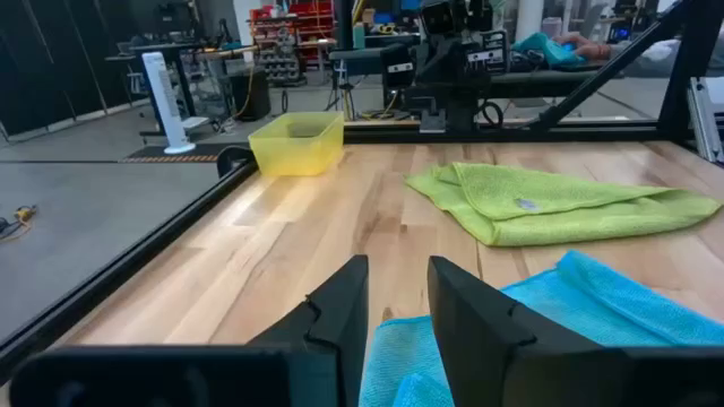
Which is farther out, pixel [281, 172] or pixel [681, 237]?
Pixel [281, 172]

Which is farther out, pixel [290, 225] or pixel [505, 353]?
Pixel [290, 225]

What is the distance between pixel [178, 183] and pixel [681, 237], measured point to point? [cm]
237.9 cm

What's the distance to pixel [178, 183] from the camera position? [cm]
221.8 cm

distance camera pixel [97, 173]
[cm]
242.5 cm

